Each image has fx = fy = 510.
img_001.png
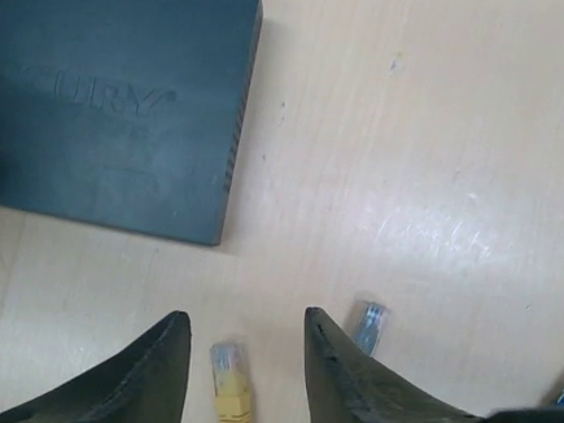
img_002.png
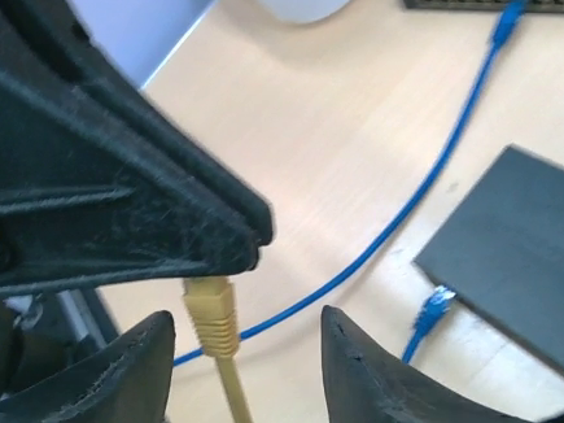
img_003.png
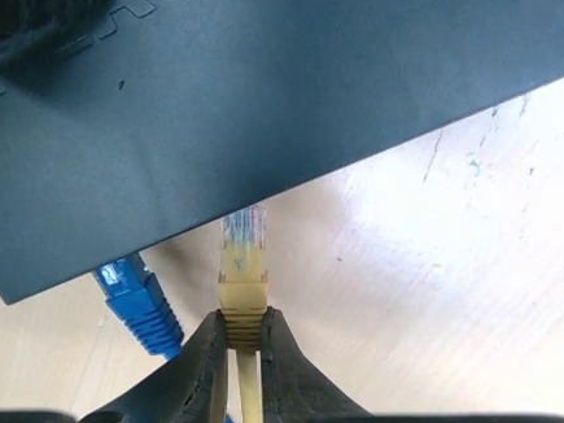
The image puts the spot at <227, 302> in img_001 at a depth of 8.5 in.
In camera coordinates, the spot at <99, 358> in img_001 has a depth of 8.5 in.
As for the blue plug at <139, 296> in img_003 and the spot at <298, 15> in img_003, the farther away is the blue plug at <139, 296> in img_003.
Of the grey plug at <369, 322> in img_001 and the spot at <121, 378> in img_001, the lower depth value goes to the spot at <121, 378> in img_001.
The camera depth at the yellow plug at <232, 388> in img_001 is 8.1 in.
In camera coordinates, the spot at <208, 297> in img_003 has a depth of 6.7 in.
